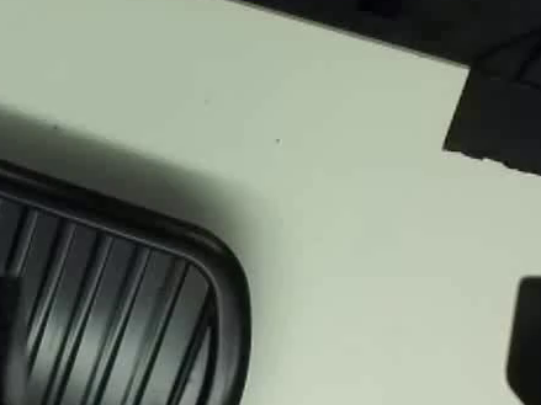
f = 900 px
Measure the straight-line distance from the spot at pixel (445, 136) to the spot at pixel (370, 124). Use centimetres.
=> 3 cm
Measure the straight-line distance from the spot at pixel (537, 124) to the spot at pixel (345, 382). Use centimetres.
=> 14 cm
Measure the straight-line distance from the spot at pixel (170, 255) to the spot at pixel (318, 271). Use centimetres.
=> 6 cm
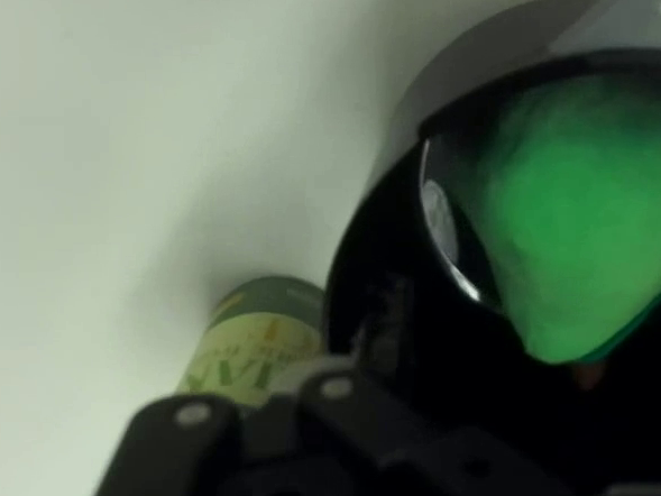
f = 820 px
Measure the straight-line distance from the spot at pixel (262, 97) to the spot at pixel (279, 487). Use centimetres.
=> 13 cm
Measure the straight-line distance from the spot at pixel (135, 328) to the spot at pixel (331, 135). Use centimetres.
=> 9 cm
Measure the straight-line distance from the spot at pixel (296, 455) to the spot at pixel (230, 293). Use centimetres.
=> 14 cm
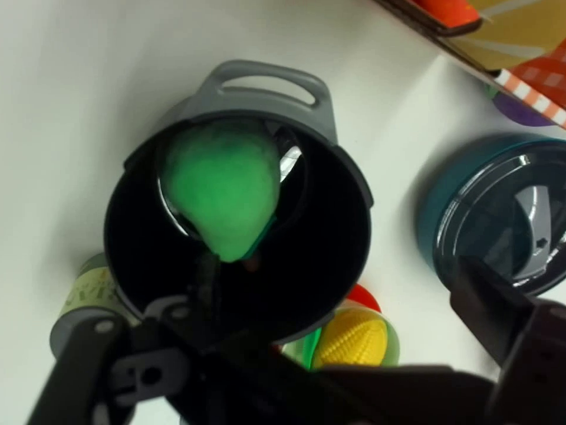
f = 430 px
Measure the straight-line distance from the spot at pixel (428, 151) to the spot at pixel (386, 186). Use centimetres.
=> 3 cm
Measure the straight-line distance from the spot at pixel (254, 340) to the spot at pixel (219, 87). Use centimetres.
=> 10 cm
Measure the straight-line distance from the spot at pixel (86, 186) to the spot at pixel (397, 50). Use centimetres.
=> 19 cm
